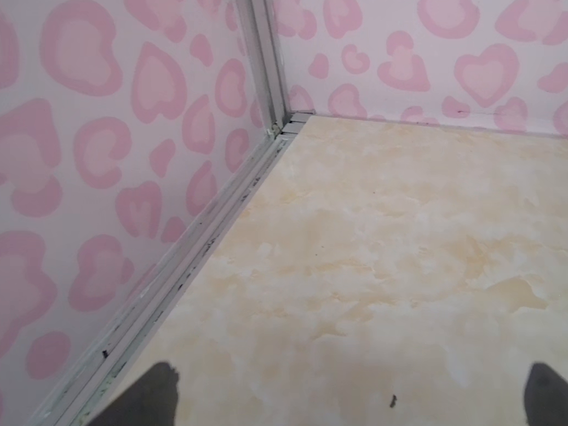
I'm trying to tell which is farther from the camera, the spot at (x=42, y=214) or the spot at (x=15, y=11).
the spot at (x=42, y=214)
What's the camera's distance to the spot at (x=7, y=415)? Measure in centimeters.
about 33.1cm
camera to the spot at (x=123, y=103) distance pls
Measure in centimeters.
about 36.0cm
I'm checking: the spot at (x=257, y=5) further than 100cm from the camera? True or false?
false
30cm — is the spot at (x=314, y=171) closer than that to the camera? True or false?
false
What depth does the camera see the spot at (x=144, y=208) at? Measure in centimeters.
about 40.6cm
